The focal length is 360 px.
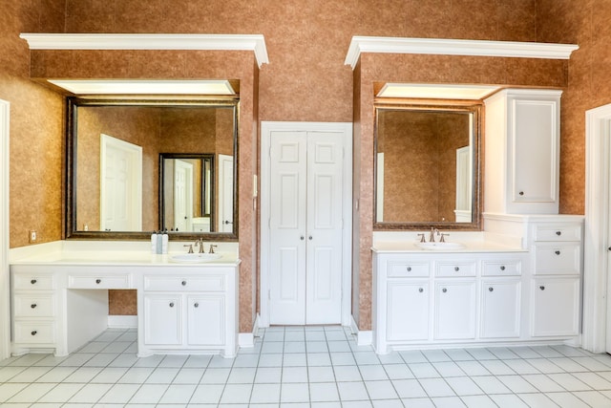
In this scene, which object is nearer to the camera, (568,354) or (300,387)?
(300,387)

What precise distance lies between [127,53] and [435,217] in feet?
10.9

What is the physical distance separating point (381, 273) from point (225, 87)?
227 cm

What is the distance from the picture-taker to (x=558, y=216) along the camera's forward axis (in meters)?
3.19

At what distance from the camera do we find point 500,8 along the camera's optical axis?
387 centimetres

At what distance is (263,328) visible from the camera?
147 inches

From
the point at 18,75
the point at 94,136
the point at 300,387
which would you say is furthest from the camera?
the point at 94,136

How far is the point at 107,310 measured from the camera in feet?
12.0

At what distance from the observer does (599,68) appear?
305 cm

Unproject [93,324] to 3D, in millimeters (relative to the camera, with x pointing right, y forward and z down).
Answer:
(-2009, 3369, 1138)

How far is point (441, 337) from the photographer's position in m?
3.10

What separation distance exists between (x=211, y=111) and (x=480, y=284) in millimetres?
2992

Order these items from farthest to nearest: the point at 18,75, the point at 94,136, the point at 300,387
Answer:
the point at 94,136
the point at 18,75
the point at 300,387

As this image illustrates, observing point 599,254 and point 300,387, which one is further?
point 599,254

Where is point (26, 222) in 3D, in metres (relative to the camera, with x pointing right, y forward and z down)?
(-2.42, 3.09, 0.16)

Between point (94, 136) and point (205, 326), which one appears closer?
point (205, 326)

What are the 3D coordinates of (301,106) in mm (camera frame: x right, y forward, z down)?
(-45, 3762, -1028)

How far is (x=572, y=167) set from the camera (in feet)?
10.9

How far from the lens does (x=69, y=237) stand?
3529 millimetres

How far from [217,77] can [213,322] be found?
2.11 m

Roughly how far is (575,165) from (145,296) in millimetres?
3993

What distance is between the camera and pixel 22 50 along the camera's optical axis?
305 centimetres

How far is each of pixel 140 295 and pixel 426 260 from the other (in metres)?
2.42
